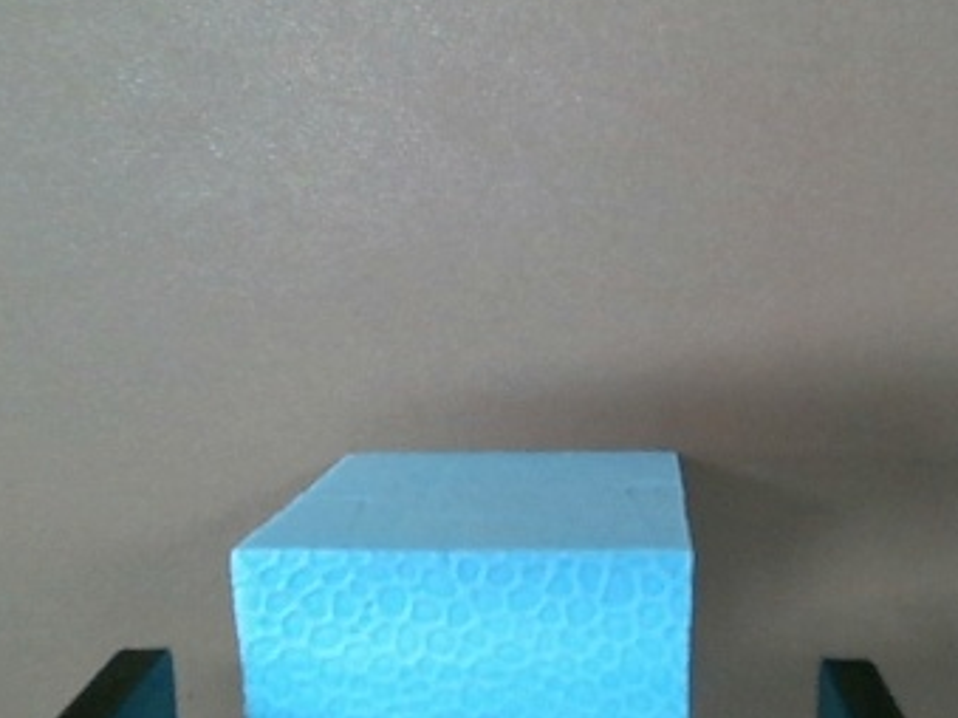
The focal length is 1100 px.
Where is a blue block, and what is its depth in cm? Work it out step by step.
Location: (467, 623)
Edge pixels: (248, 706), (689, 702)
Size in the image = √((689 - 248)² + (706 - 702)²) = 441 px
Actual size ≈ 5.6 cm
Distance = focal length × actual size / size in the image = 1100 × 5.6 / 441 = 14.0 cm
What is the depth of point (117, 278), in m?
0.200
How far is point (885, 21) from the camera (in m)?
0.193
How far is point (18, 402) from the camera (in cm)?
20.2
